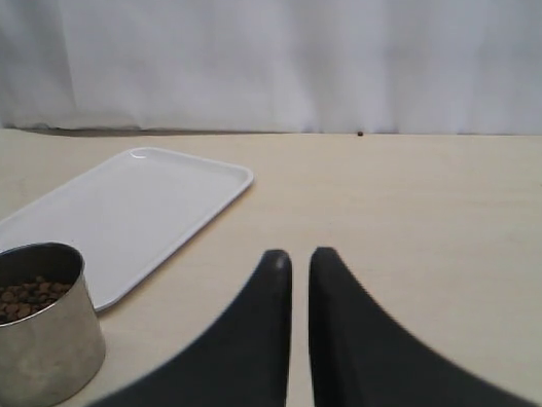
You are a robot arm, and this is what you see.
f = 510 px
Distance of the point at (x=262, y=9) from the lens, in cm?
Approximately 62.3 centimetres.

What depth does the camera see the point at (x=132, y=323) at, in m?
Approximately 0.412 metres.

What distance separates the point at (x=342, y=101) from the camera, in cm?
Approximately 67.6 centimetres.

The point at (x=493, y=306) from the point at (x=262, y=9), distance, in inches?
Approximately 17.0 inches.

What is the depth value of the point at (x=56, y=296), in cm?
Approximately 36.9 centimetres.

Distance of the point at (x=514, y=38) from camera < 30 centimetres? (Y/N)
N.

